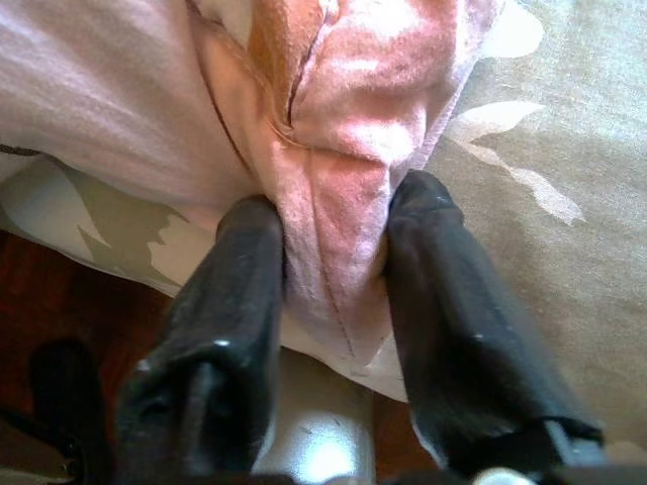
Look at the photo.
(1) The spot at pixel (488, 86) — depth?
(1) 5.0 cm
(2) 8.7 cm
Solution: (2) 8.7 cm
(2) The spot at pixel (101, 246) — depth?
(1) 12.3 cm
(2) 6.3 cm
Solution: (1) 12.3 cm
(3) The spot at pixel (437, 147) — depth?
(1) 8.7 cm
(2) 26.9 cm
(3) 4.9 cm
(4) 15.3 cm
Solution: (1) 8.7 cm
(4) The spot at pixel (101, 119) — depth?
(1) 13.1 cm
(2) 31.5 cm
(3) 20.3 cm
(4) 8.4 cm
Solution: (4) 8.4 cm
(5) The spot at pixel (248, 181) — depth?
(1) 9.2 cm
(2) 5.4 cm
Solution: (1) 9.2 cm
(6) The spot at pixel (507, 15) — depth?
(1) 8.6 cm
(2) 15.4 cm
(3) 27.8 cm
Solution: (1) 8.6 cm
